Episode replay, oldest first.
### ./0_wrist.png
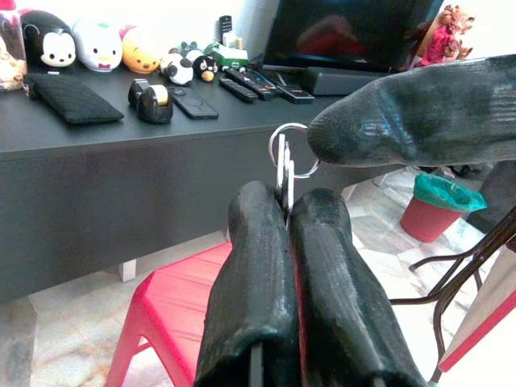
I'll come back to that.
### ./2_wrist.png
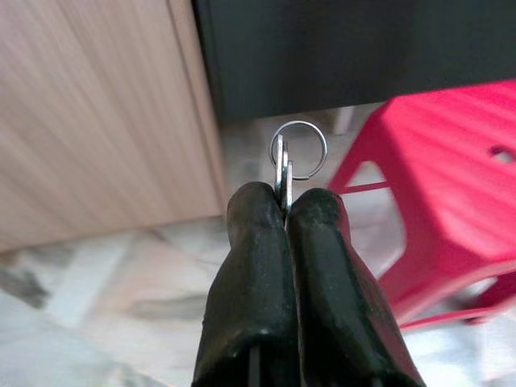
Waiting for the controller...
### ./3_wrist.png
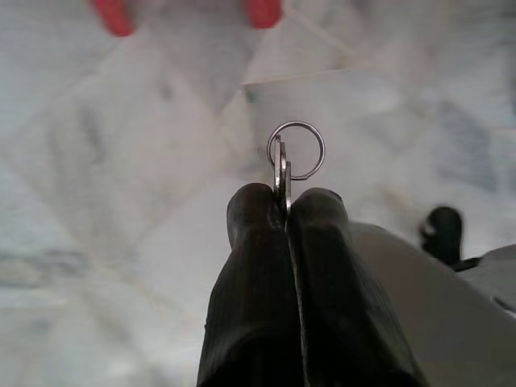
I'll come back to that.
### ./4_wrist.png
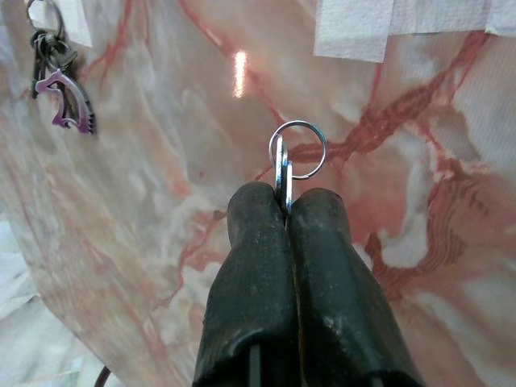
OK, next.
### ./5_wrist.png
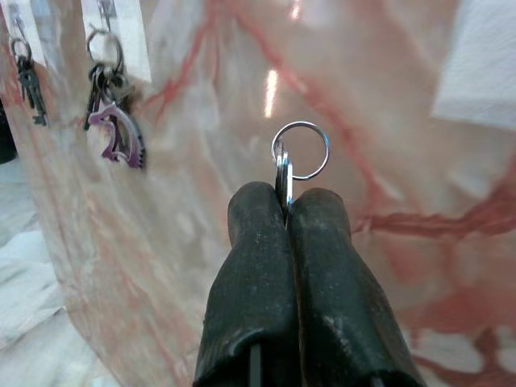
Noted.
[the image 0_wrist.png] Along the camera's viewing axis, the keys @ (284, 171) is 11.3 centimetres out.
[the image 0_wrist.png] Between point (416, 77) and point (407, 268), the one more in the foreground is point (416, 77).
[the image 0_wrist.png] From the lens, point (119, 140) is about 56.2 centimetres away.
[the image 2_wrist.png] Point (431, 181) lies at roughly 39.2 centimetres from the camera.
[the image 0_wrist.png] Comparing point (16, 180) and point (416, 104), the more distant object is point (16, 180).
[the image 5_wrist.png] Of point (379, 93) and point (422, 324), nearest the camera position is point (379, 93).
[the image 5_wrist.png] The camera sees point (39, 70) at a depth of 35.2 centimetres.
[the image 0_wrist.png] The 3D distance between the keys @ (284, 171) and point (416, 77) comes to 5.4 centimetres.
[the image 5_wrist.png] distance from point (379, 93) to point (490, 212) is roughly 5.9 centimetres
